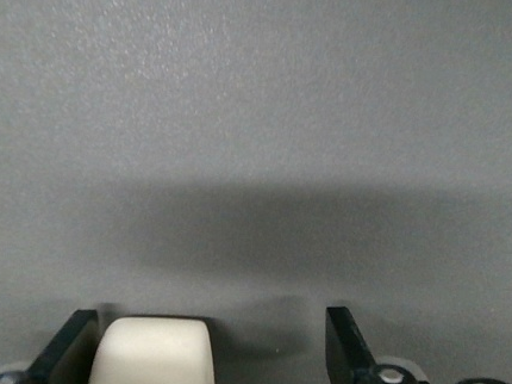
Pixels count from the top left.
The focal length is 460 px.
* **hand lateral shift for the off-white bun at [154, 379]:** 1.5 cm left.
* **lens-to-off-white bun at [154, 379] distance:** 13.1 cm.
